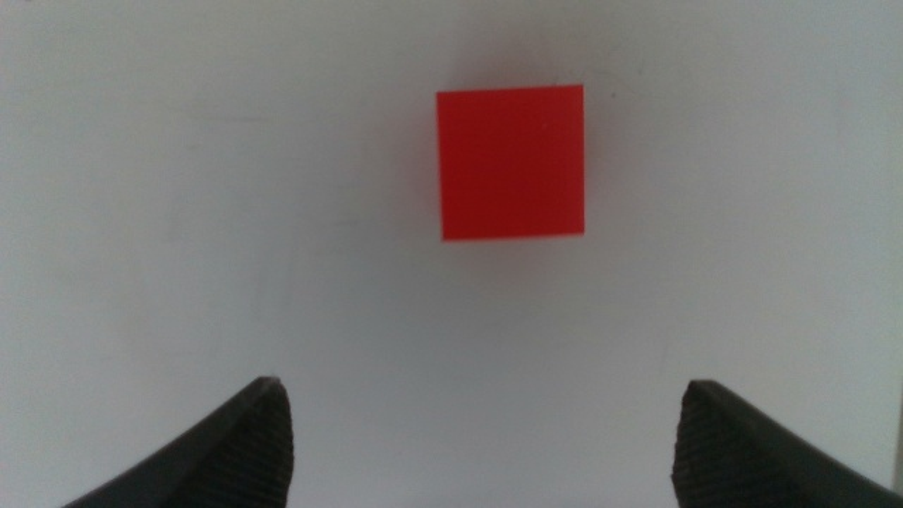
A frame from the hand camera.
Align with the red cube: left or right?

right

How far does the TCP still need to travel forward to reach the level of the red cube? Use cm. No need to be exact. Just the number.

11

